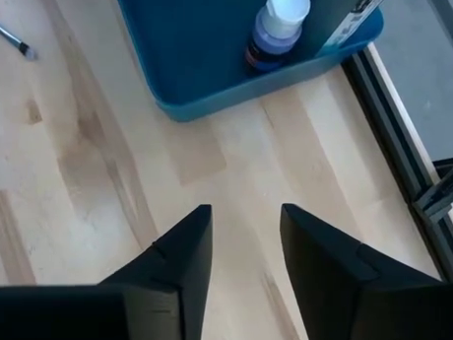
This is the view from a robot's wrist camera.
### Estimate the left/right move needed to align the gripper with the purple-capped bottle seen at x=282, y=15. Use a full sentence.
In the left-right direction, the purple-capped bottle seen at x=282, y=15 is displaced from the claw by 1.0 inches right.

### From the camera's perspective on the wrist, up or down to point at the purple-capped bottle seen at x=282, y=15? Use a full sentence.
The gripper, to aim squarely at the purple-capped bottle seen at x=282, y=15, must move in the image up.

